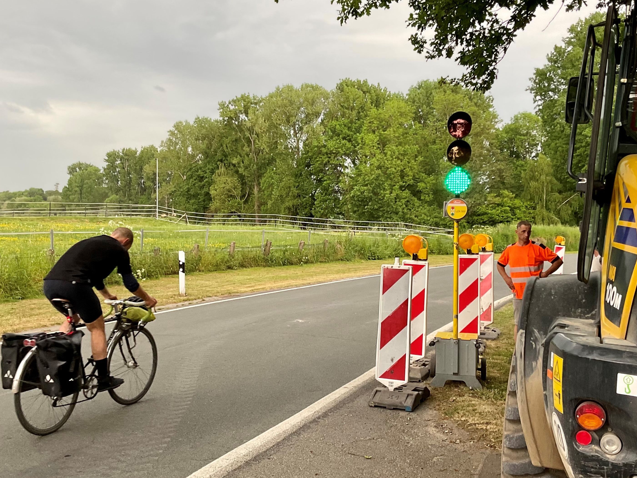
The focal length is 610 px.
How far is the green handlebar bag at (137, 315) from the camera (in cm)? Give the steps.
Opposite edges: (123, 312), (155, 317)
True span ~ 33.2 cm
Span in pixels = sqrt((155 - 123)**2 + (317 - 312)**2) = 32 px
Distance from the camera = focal length * true span / span in pixels = 610 * 33.2 / 32 = 632.9 cm
